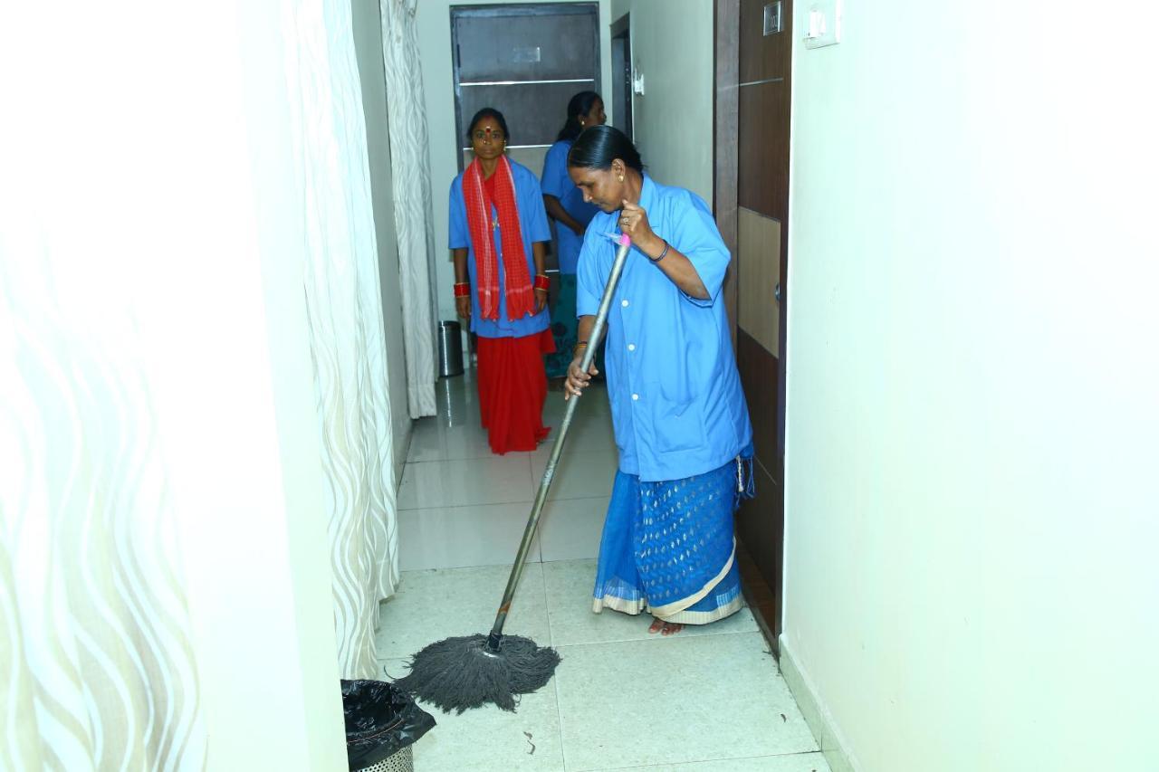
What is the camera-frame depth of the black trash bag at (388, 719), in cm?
204.5
